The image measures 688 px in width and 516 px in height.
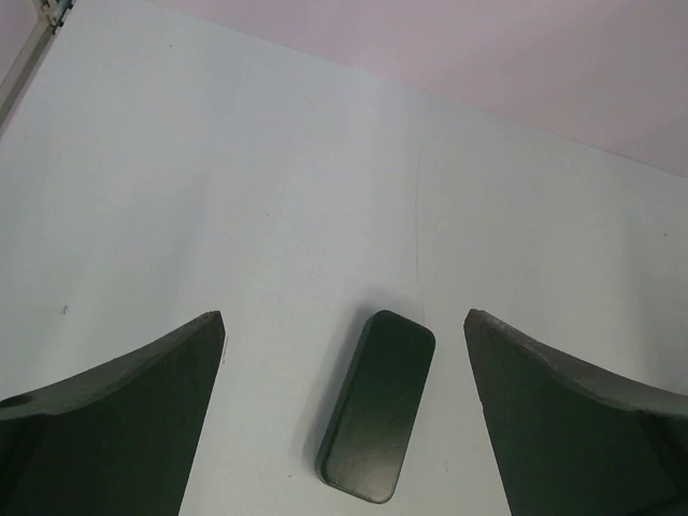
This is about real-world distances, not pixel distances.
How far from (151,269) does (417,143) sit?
0.346 meters

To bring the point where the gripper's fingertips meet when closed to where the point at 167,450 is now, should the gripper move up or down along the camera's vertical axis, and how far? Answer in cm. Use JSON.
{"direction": "down", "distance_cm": 2.9}

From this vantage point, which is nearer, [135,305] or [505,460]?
[505,460]

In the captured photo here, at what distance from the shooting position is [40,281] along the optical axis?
13.85 inches

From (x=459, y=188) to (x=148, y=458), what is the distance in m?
0.493

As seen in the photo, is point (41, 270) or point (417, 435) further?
point (417, 435)

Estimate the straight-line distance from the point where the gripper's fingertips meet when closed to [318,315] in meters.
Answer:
0.270

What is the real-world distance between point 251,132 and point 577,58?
401mm

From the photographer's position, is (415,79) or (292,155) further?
(415,79)

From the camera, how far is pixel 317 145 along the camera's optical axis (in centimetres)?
48.7

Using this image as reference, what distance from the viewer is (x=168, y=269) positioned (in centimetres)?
38.7

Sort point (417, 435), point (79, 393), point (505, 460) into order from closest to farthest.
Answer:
point (79, 393) < point (505, 460) < point (417, 435)

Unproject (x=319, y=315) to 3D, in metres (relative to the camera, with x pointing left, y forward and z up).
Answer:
(0.028, 0.416, -0.053)

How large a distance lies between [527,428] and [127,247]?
0.378 meters

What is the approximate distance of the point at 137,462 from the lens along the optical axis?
3.49 inches

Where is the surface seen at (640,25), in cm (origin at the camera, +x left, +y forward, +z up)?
(-32.1, 45.8, 25.9)

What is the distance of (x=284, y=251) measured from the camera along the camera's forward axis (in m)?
0.429

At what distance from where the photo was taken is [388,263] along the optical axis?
0.460 meters

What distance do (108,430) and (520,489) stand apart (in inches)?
3.75

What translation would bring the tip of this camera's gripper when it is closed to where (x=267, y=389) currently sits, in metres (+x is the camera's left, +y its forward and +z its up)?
(0.071, 0.227, -0.098)

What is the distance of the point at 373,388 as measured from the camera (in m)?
0.380

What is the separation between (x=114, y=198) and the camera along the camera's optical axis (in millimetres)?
395

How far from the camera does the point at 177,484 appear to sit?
10.9cm

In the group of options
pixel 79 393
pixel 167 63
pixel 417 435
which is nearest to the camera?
pixel 79 393

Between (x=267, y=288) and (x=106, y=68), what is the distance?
11.49 inches

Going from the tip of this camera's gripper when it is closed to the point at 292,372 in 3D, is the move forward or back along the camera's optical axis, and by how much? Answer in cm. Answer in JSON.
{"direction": "forward", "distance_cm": 24.0}

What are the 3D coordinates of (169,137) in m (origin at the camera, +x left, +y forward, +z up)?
(0.185, 0.434, 0.129)
